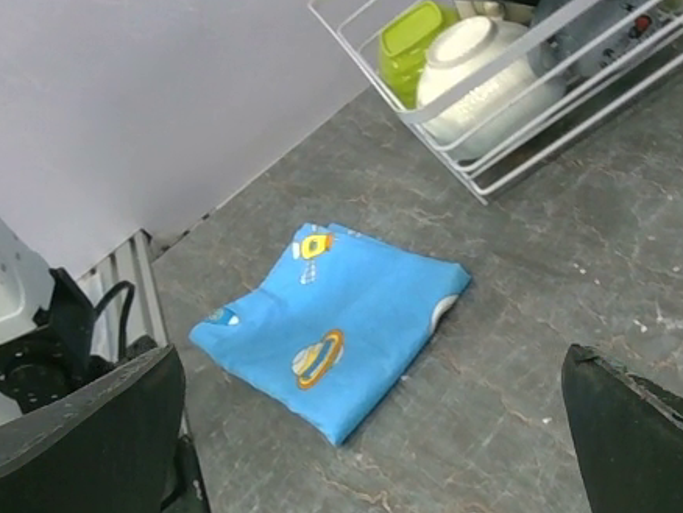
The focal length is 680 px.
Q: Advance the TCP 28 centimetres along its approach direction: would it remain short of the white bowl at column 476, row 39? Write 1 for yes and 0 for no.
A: 1
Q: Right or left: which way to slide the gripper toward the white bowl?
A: right
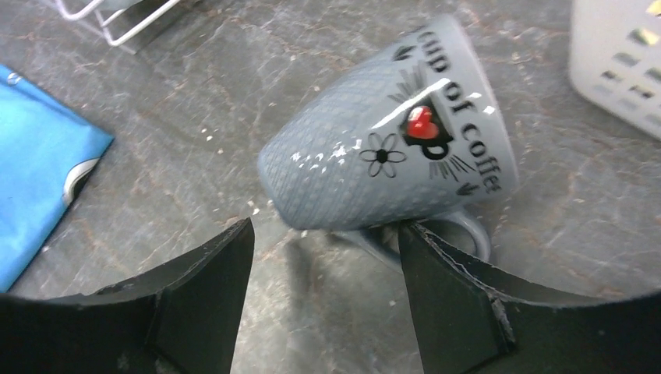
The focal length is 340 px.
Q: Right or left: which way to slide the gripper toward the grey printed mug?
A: right
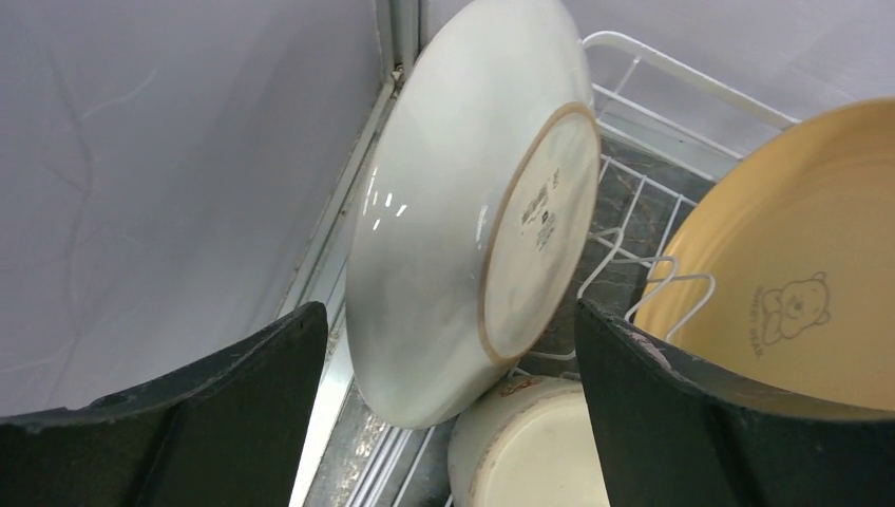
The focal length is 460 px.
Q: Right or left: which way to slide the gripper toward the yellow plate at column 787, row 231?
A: right
